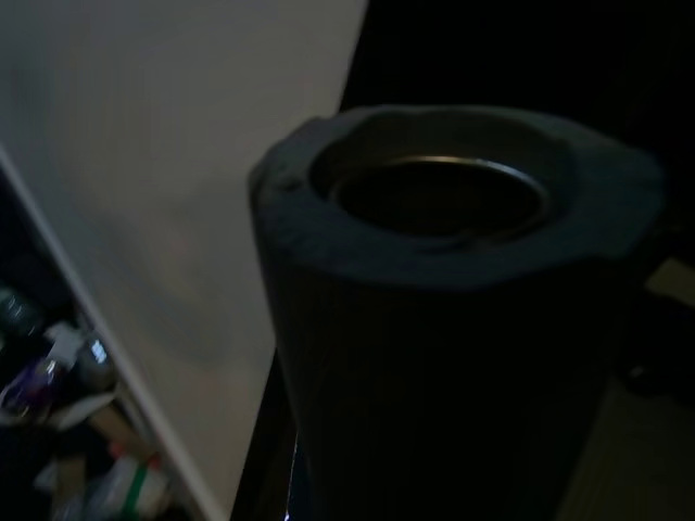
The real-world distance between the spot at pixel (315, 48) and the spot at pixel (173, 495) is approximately 735 mm.
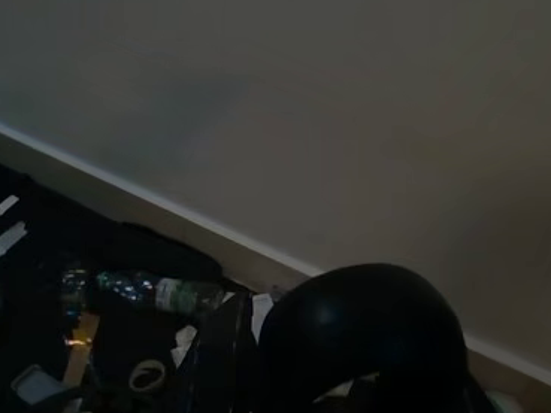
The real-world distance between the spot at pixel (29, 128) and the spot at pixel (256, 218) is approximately 448 mm.
